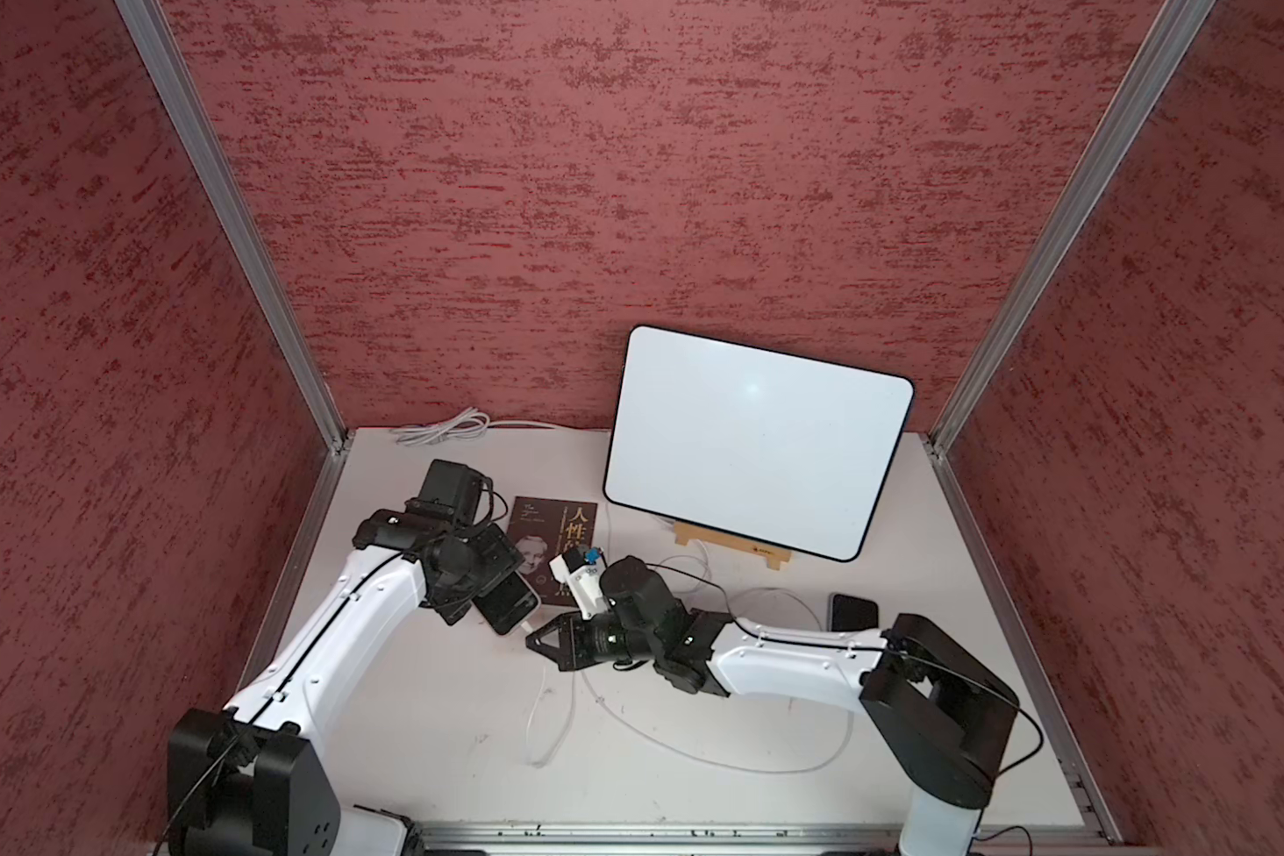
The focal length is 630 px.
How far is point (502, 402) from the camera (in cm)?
121.2
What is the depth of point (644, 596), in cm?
65.8
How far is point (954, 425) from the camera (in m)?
1.24
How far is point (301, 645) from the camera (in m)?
0.48
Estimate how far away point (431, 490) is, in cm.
65.4
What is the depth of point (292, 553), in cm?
111.1
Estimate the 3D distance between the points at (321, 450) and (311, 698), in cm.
90.9
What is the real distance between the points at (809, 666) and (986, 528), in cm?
78.1
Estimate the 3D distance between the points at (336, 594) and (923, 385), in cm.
108.3
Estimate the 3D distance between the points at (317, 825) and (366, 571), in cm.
19.0
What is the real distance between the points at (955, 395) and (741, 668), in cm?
84.3
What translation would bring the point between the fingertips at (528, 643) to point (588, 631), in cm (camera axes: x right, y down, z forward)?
8.0, -3.1, -7.2
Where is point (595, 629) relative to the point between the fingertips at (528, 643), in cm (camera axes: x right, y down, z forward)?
8.9, -3.4, -7.4
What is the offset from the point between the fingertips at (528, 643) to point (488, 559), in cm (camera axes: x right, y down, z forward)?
-3.8, -11.5, -6.8
